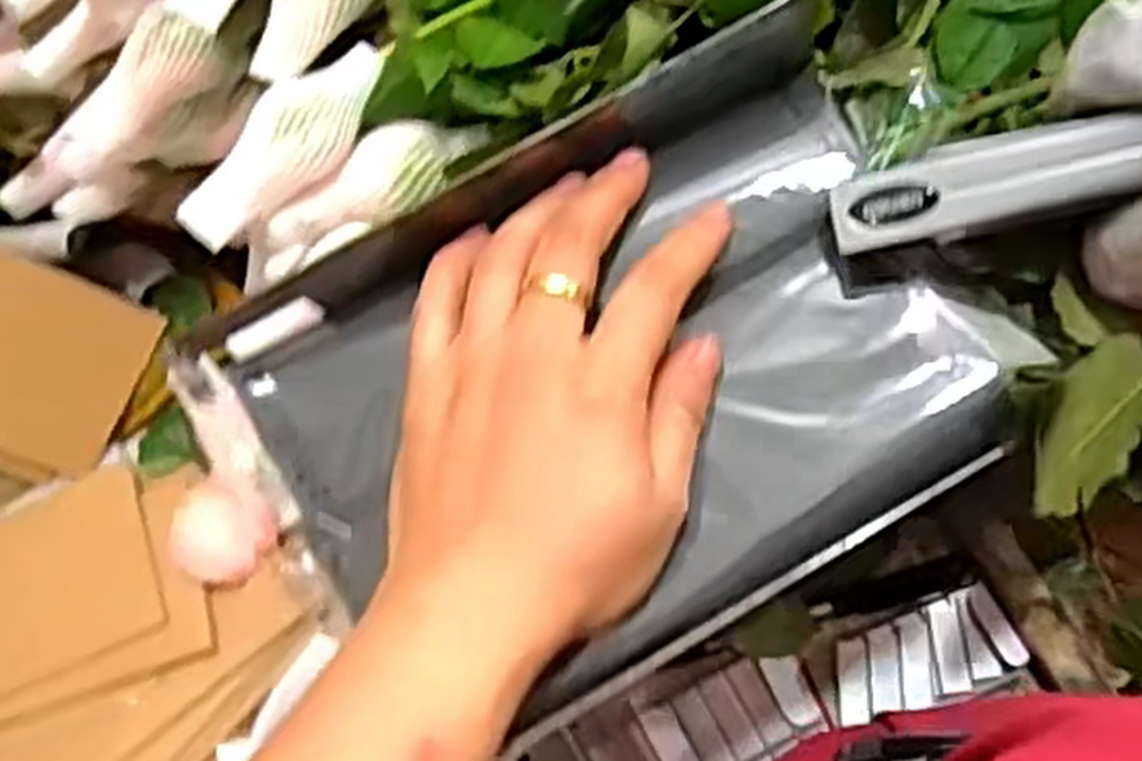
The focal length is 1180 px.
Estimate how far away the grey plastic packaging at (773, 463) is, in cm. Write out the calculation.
Edge pixels: (223, 470), (844, 110)
Physical size ≈ 22.7 cm
Size in pixels = √((844 - 223)² + (470 - 110)²) = 718 px
Depth = focal length × physical size / size in pixels = 1180 × 22.7 / 718 = 37.3 cm
